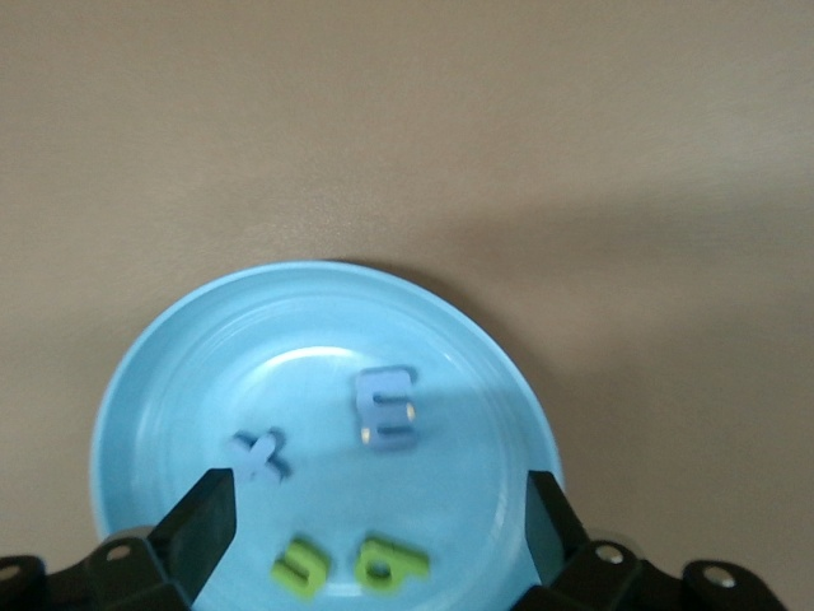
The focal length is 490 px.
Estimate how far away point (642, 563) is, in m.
0.104
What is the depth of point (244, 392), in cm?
22.4
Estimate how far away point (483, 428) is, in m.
0.212
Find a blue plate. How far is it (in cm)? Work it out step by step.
Position in the image: (261, 350)
Endpoints: (94, 435), (551, 435)
Apparent size = 551 - 94 = 457 px
Physical size ≈ 19.1 cm
Depth = focal length × physical size / apparent size = 490 × 19.1 / 457 = 20.5 cm
